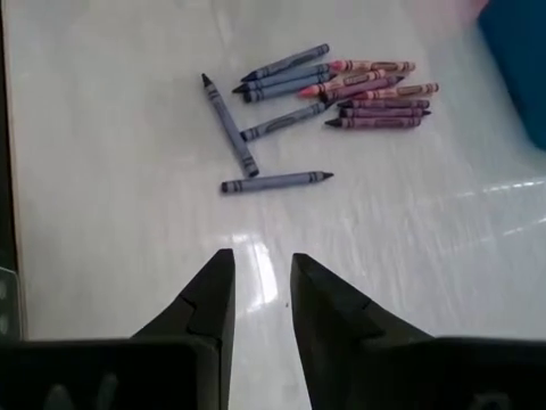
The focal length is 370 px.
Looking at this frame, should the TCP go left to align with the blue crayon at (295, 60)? no
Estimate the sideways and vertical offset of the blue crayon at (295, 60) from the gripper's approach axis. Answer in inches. right: 1.8 in, up: 2.4 in
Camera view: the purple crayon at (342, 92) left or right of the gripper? right
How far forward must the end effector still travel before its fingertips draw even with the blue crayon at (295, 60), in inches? 9.8 in
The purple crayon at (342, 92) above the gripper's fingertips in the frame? yes
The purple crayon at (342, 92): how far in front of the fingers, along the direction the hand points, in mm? 239 mm
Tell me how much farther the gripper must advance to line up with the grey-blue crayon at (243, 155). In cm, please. 17.1 cm
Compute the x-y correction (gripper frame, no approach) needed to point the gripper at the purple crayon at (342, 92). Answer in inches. right: 3.5 in, up: 1.4 in
